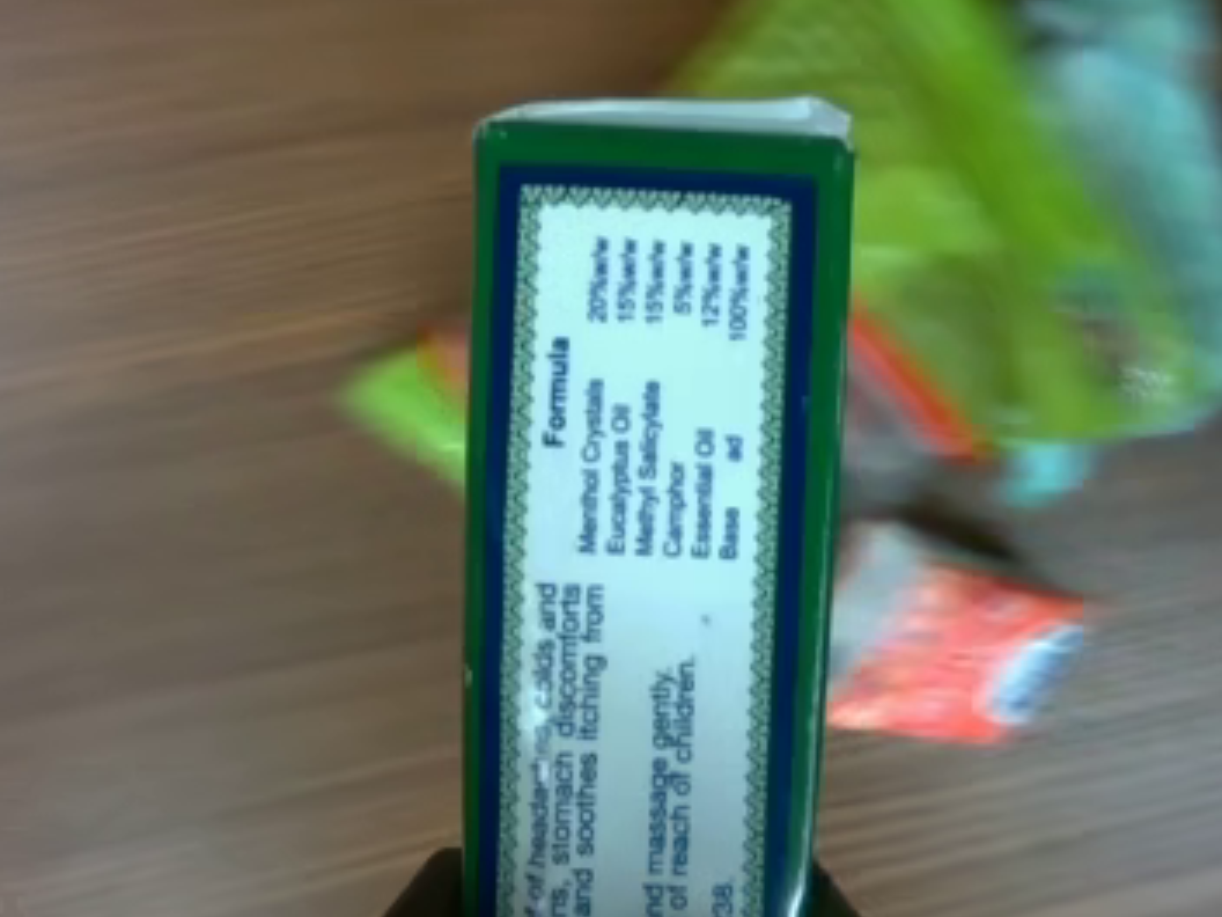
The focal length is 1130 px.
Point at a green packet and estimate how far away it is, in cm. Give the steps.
Location: (657, 314)
Endpoints: (468, 601), (826, 613)
Span in the image = sqrt((826 - 468)^2 + (613 - 601)^2) = 358 px
Physical span ≈ 2.4 cm
Depth = focal length * physical span / span in the image = 1130 * 2.4 / 358 = 7.6 cm
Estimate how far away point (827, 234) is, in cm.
7.4
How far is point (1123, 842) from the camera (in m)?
0.370
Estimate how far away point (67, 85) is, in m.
0.258
